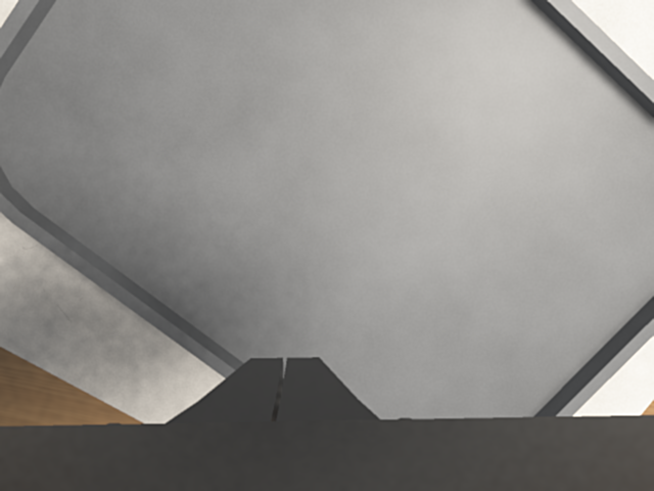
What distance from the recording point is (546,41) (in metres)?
0.216

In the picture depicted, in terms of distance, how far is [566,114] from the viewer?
0.730 ft

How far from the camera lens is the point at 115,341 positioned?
24.6 centimetres

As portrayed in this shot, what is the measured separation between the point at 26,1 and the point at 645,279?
0.267 metres

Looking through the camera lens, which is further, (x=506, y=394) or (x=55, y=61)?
(x=506, y=394)

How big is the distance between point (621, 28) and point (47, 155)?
0.232 m

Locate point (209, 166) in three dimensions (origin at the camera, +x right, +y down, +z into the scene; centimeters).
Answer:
(-4.7, -3.2, 22.6)

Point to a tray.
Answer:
[347, 186]

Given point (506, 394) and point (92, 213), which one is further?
point (506, 394)

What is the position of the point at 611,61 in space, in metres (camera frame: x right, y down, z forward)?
(0.106, -0.068, 0.208)

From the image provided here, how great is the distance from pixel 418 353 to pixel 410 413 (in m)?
0.029

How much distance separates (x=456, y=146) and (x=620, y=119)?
0.217 feet

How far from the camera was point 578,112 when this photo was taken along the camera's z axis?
8.75 inches

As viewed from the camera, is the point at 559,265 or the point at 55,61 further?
the point at 559,265

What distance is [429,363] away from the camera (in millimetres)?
246

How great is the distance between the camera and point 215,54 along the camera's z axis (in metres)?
0.216

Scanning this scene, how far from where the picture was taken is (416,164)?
0.743 feet

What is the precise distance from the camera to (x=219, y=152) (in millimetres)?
225
